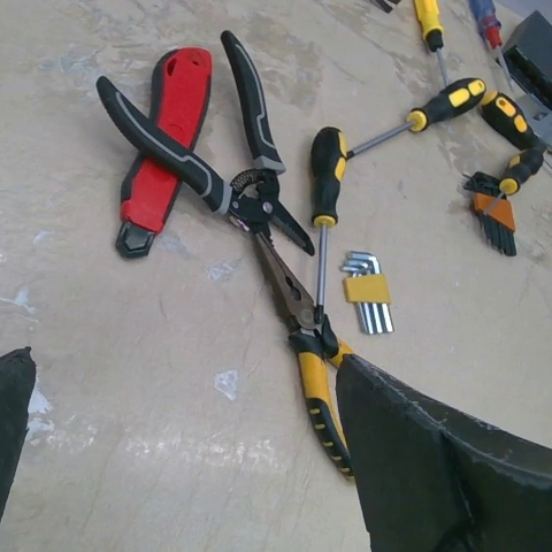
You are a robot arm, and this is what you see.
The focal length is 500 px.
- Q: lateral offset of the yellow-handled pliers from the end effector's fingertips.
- right: 7.1cm
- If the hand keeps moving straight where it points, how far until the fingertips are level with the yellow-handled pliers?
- approx. 9.3cm
